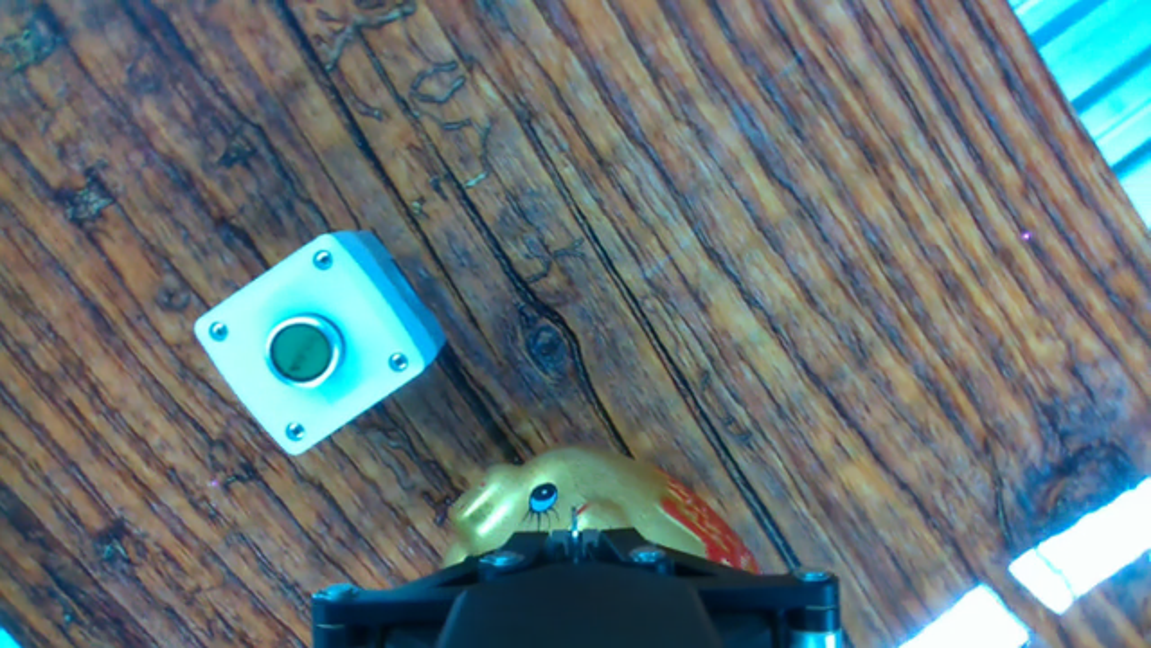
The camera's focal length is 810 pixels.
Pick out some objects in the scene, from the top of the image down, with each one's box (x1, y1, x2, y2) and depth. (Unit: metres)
1. white push button box: [194, 232, 444, 455], 0.338 m
2. gold figurine: [446, 448, 759, 572], 0.347 m

